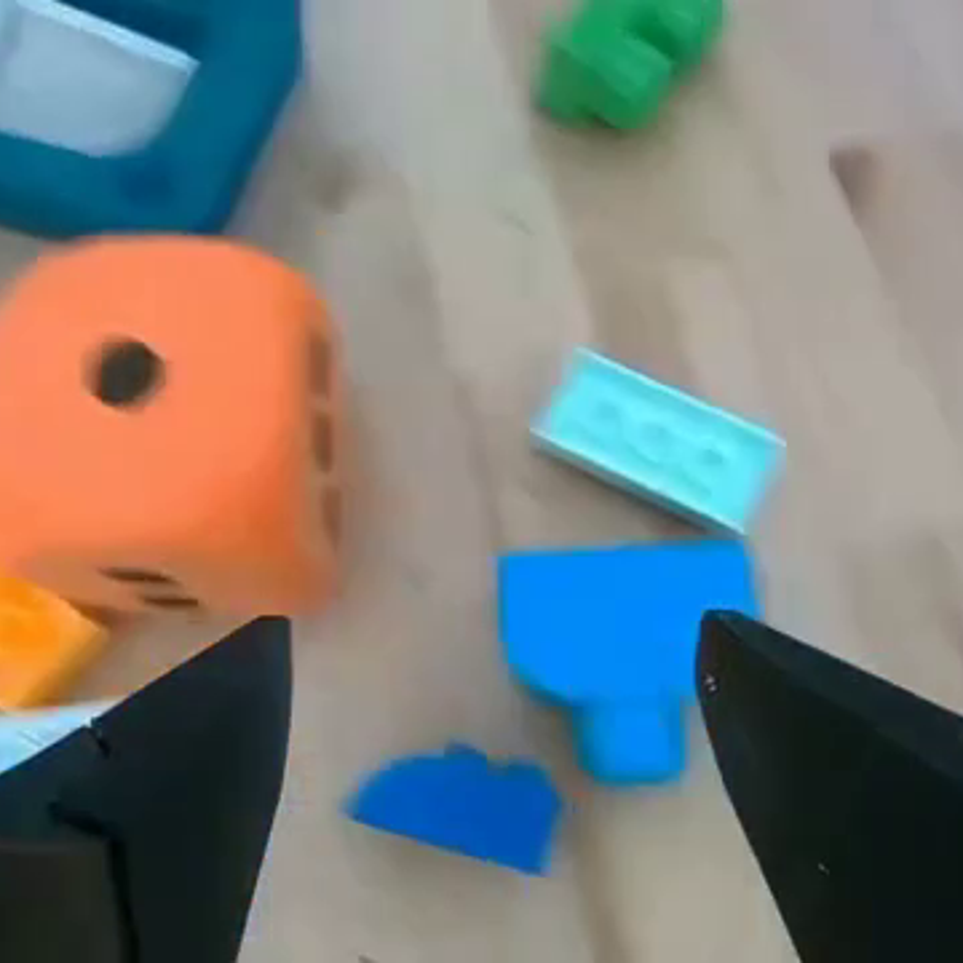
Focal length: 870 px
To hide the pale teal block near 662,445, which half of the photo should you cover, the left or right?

right

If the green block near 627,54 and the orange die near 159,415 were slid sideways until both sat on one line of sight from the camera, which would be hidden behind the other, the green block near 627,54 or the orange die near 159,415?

the green block

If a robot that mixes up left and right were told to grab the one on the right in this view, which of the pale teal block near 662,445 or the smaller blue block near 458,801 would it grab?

the smaller blue block

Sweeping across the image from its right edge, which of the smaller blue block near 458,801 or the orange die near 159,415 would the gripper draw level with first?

the smaller blue block

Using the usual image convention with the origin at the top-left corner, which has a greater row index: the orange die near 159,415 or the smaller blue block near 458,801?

the smaller blue block

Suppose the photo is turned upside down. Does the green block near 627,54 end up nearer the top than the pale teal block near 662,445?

no

